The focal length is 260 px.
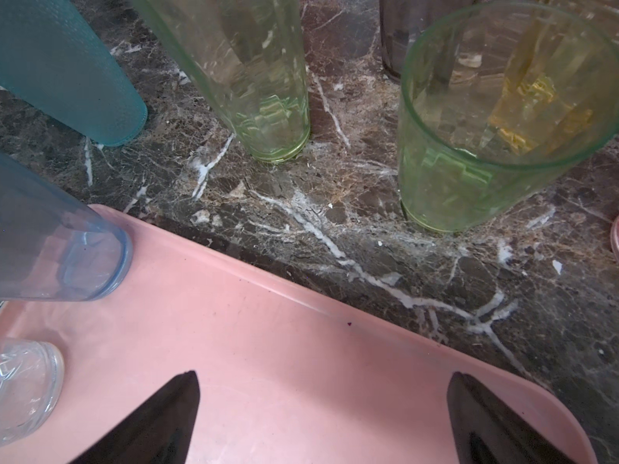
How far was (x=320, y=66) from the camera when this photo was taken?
0.252 m

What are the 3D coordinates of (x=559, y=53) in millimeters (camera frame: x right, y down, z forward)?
(112, -75, 114)

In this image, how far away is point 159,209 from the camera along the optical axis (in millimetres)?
231

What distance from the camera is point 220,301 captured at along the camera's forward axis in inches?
7.44

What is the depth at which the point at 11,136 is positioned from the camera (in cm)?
30.2

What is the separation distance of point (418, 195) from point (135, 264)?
21.5 centimetres

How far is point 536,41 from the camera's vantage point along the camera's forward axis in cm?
11.8

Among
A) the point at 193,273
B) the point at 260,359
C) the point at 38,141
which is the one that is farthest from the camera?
the point at 38,141

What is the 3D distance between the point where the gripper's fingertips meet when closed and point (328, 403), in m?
0.076

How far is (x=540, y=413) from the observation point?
0.130 m

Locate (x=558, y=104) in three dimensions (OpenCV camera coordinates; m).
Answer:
(0.118, -0.057, 0.119)

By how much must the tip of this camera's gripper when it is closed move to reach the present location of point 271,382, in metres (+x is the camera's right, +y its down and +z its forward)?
(-0.027, 0.037, 0.072)

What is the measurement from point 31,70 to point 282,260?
0.686ft

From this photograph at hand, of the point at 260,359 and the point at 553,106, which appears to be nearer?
the point at 553,106

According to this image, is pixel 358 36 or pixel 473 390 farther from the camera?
pixel 358 36

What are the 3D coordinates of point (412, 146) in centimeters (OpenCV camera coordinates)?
(4.7, -3.6, 11.6)

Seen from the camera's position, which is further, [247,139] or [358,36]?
[358,36]

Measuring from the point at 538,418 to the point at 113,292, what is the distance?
0.289m

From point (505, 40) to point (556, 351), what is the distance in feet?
0.526

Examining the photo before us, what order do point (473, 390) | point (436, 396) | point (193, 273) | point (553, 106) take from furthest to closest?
point (193, 273) → point (436, 396) → point (553, 106) → point (473, 390)

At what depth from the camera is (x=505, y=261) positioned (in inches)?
6.46

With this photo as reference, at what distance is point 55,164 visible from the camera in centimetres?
27.5

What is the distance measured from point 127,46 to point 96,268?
26.7cm

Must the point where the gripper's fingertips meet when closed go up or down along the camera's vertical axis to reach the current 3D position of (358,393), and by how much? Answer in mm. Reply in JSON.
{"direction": "down", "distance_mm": 38}

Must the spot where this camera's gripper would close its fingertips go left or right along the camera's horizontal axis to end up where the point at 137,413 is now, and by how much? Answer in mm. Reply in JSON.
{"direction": "left", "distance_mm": 52}

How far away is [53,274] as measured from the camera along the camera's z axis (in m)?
0.166

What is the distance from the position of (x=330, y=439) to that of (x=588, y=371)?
15.1cm
